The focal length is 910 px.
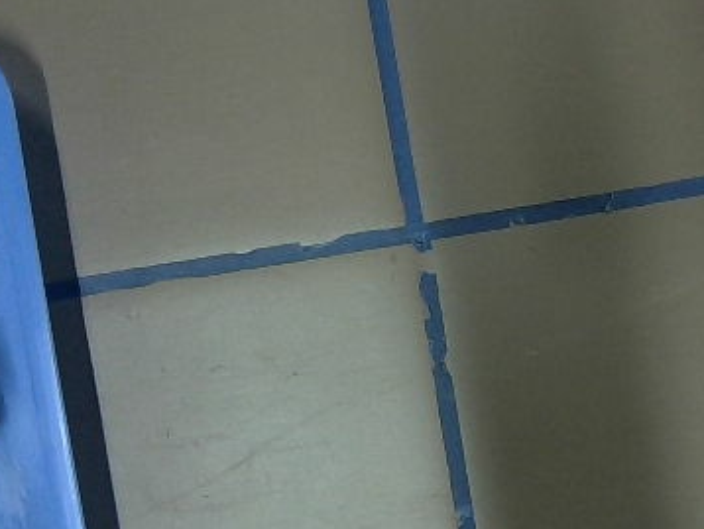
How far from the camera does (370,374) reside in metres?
0.490

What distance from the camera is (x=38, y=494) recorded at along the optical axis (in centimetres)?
50.5

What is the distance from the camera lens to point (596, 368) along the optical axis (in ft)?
1.574

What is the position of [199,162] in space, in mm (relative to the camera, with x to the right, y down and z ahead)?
(-79, -53, 489)

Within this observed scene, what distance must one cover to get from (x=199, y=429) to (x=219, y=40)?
0.675 ft

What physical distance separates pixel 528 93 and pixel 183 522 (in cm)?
29.6

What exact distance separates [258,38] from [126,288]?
0.148 meters

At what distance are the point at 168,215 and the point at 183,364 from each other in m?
0.080

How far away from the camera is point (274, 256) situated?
490 mm

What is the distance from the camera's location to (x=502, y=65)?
0.473 m

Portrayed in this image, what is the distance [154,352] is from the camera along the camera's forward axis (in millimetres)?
499

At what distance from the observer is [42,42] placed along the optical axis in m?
0.492

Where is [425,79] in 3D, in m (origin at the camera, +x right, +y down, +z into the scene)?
(0.039, -0.096, 0.477)

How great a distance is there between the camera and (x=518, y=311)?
1.579 ft

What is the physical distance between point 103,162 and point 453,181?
18.3 centimetres

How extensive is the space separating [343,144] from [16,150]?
161mm

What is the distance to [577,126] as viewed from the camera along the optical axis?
18.57 inches

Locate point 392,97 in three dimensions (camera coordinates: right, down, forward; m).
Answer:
(0.021, -0.087, 0.479)
